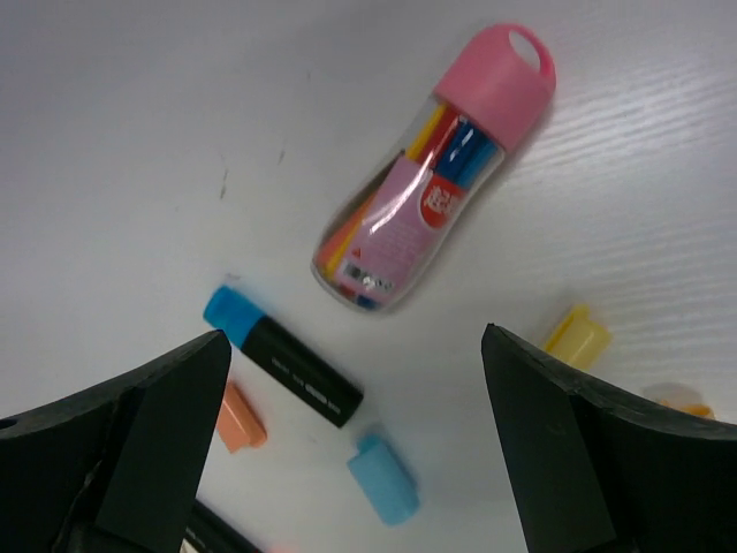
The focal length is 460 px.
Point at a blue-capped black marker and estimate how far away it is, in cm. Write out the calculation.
Pixel: (255, 333)
Edge pixels: (211, 298), (353, 413)
Apparent span = √((353 - 211)² + (413 - 298)²) = 183 px
True span ≈ 10.3 cm
Distance = focal length × true span / apparent span = 460 × 10.3 / 183 = 25.9 cm
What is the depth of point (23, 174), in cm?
32.9
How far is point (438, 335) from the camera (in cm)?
23.1
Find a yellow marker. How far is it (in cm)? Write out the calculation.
Pixel: (579, 339)
Edge pixels: (561, 324), (598, 355)
Apparent span = √((598 - 561)² + (355 - 324)²) = 48 px
True span ≈ 2.0 cm
Distance = focal length × true span / apparent span = 460 × 2.0 / 48 = 19.2 cm
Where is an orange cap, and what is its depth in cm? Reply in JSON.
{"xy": [238, 426], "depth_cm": 26.1}
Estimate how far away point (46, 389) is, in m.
0.341
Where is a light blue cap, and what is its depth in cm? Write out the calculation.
Pixel: (385, 480)
Edge pixels: (360, 442), (408, 517)
Apparent span = √((408 - 360)² + (517 - 442)²) = 89 px
True span ≈ 4.4 cm
Distance = focal length × true span / apparent span = 460 × 4.4 / 89 = 22.7 cm
